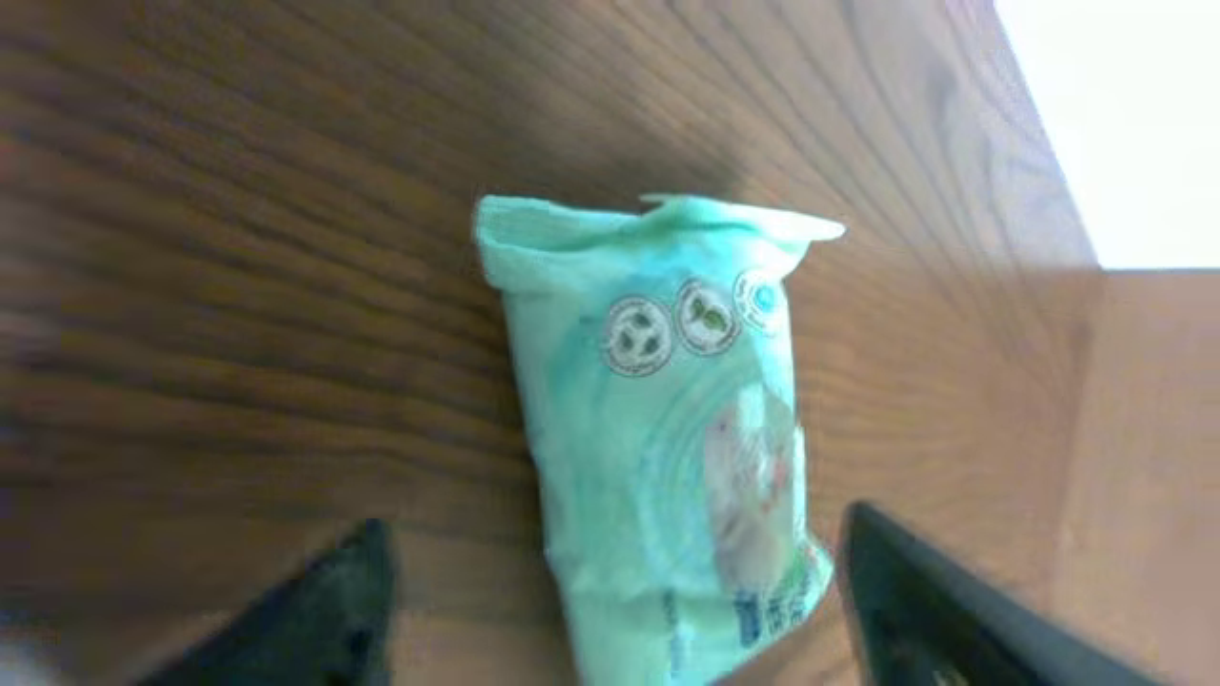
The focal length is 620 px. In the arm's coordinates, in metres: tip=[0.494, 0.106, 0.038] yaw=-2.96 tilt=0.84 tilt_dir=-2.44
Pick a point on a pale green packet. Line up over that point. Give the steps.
Pale green packet: at (645, 303)
Where the gripper would land: (458, 503)
Error right in the image ≈ 0.018 m
Error up in the image ≈ 0.040 m
Image right, in the arm's axes = (cos(yaw), sin(yaw)) = (cos(-2.96), sin(-2.96)) = (-0.984, -0.181)
Image up, in the arm's axes = (-sin(yaw), cos(yaw)) = (0.181, -0.984)
Move = error right × image right + error up × image up = 0.018 × (-0.984, -0.181) + 0.040 × (0.181, -0.984) = (-0.010, -0.043) m
New position = tip + move = (0.494, 0.106) + (-0.010, -0.043) = (0.484, 0.063) m
Length of the move = √((-0.010)² + (-0.043)²) = 0.044 m
Lined up before the move (within 0.02 m)? 0.044 ≥ 0.02, so no
